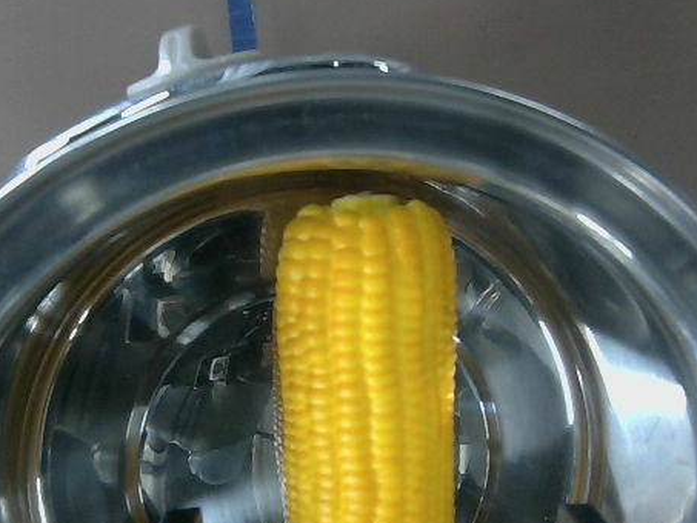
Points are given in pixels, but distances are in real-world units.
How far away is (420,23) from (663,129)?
0.370ft

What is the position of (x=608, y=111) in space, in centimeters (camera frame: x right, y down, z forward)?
(10.8, -6.2, 30.1)

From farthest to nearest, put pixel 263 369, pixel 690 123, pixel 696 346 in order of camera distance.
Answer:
pixel 690 123 > pixel 263 369 > pixel 696 346

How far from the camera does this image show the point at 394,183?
206 mm

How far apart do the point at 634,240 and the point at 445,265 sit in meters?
0.049

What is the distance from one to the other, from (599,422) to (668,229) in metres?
0.097

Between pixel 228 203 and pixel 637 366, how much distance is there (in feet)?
0.427

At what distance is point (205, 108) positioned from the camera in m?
0.153

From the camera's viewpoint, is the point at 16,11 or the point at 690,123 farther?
the point at 690,123

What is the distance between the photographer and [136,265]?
21.1 centimetres

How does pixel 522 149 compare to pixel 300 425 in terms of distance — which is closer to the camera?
pixel 522 149

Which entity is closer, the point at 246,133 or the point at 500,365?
the point at 246,133

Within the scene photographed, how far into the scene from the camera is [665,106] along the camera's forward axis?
305 mm

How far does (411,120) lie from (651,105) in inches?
7.34

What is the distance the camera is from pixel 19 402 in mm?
196

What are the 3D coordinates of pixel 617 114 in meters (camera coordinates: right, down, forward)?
(0.112, -0.061, 0.302)

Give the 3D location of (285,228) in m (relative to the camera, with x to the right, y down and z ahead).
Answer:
(-0.019, -0.010, 0.217)

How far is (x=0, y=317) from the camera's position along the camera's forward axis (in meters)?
0.153

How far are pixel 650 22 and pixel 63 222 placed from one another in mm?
255

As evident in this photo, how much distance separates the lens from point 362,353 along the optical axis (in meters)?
0.186

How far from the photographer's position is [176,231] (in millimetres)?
205

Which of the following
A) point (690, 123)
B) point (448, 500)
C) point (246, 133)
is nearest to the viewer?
point (246, 133)

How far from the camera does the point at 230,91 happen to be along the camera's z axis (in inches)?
5.98
